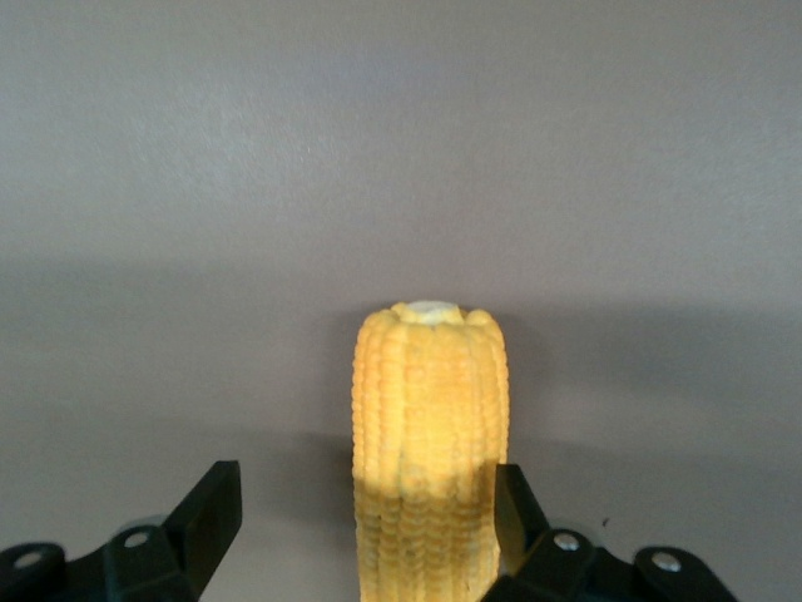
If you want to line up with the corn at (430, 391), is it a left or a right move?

Right.

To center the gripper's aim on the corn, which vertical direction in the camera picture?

Up.

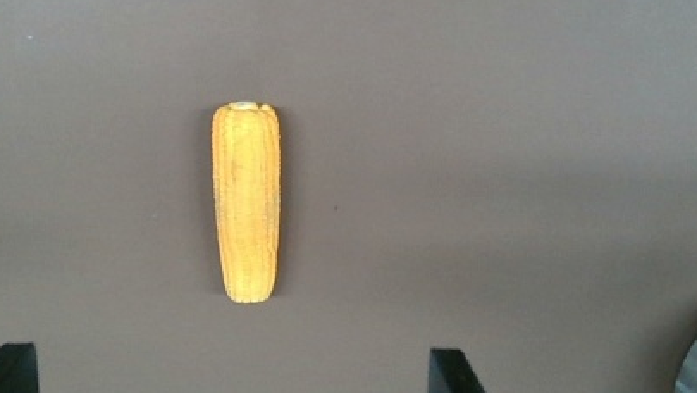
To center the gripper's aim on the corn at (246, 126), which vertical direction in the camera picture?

Up.

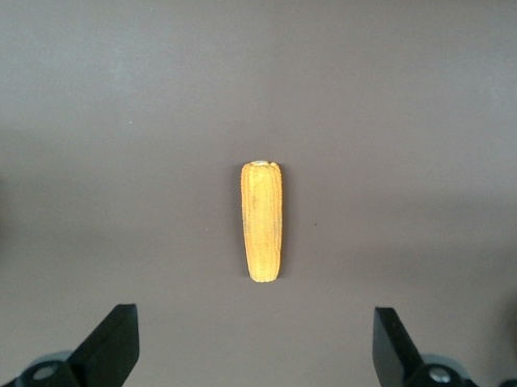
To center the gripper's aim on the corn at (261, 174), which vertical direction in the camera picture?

Up.

